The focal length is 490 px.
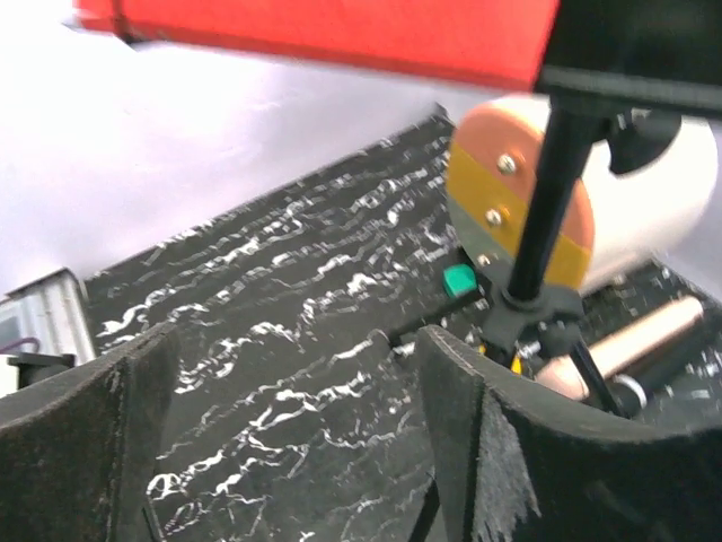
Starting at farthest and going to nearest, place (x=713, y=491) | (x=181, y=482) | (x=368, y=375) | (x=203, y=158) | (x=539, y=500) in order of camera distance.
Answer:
(x=203, y=158) > (x=368, y=375) > (x=181, y=482) > (x=539, y=500) > (x=713, y=491)

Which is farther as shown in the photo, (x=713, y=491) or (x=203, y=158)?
(x=203, y=158)

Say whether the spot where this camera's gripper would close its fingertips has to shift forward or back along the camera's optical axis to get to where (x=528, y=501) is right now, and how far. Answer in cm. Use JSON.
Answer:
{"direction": "back", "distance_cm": 7.4}

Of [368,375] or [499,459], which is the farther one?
[368,375]

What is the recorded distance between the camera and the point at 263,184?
0.841 meters

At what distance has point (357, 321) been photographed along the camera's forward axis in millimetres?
654

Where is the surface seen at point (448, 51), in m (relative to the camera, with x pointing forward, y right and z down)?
(0.149, 0.026, -0.066)

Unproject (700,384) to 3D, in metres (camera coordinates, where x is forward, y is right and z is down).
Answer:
(0.575, 0.379, 0.128)

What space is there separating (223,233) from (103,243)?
19.2 centimetres

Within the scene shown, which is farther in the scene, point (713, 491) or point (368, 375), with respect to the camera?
point (368, 375)

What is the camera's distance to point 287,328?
0.655 m

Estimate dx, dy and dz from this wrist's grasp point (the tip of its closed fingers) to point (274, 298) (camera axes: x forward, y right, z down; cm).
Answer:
(53.9, -10.3, 2.0)

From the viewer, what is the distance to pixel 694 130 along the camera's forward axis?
1.649 feet

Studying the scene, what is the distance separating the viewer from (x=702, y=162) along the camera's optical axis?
509mm

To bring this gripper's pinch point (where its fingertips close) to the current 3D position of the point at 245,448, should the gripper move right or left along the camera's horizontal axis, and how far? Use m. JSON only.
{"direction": "left", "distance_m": 0.113}

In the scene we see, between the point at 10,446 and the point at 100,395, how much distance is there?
2.8 cm

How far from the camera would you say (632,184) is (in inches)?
18.73

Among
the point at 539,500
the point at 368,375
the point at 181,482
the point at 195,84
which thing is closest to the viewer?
the point at 539,500

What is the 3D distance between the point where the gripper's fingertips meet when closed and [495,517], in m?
0.079

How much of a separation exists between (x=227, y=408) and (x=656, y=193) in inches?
20.28

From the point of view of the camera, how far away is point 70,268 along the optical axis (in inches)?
29.28

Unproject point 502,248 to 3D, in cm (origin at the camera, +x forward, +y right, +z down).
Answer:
(59.4, 16.6, -2.6)

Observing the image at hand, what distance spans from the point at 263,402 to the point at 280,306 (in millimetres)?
144

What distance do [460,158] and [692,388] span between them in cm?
36.7

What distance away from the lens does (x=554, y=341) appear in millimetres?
300

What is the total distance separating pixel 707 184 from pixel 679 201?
38 mm

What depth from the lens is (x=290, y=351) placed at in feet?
2.067
